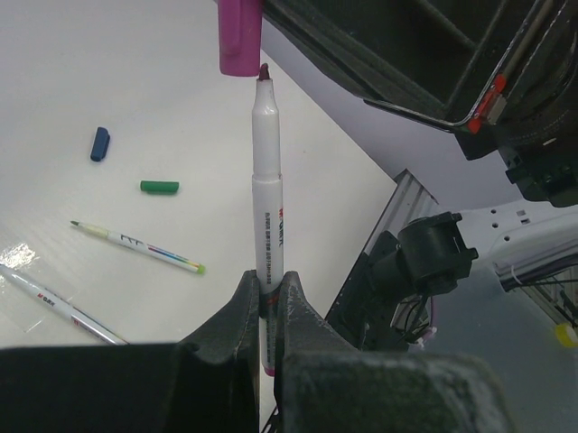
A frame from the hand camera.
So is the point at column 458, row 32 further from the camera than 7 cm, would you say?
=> yes
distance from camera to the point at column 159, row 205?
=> Close to 39.3 cm.
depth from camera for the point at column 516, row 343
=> 62.5 cm from the camera.
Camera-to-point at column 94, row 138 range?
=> It's roughly 38.9 cm from the lens.
